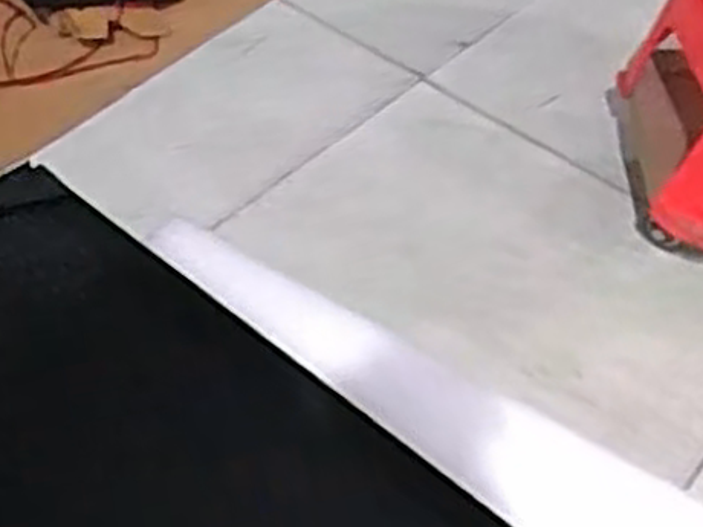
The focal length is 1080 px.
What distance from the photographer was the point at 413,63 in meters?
1.084

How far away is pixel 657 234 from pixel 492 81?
0.230m

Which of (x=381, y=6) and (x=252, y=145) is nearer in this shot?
(x=252, y=145)

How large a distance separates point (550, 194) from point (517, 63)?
0.596 feet

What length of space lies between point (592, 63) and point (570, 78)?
36mm

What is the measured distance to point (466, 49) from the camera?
1.117m

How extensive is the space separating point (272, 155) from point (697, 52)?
13.75 inches

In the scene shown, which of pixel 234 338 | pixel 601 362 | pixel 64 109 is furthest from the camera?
pixel 64 109

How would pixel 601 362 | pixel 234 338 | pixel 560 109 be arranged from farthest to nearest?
pixel 560 109
pixel 601 362
pixel 234 338

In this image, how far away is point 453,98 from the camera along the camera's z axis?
3.500ft

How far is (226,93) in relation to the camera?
3.274 ft

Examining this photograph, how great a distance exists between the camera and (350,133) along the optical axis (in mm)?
1009

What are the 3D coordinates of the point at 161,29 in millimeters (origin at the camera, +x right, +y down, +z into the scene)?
(-183, -228, 1026)

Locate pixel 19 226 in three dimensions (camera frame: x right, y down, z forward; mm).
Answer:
(-150, -16, 471)

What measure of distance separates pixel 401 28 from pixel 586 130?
0.683 ft

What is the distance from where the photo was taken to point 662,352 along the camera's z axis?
2.937ft

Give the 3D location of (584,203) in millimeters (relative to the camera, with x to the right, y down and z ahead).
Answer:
(197, -54, 996)

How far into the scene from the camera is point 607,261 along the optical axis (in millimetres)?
951

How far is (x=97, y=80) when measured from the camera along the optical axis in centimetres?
99.1

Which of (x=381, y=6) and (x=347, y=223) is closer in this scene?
(x=347, y=223)

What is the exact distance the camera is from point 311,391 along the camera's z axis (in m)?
0.455

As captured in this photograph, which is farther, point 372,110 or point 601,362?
point 372,110
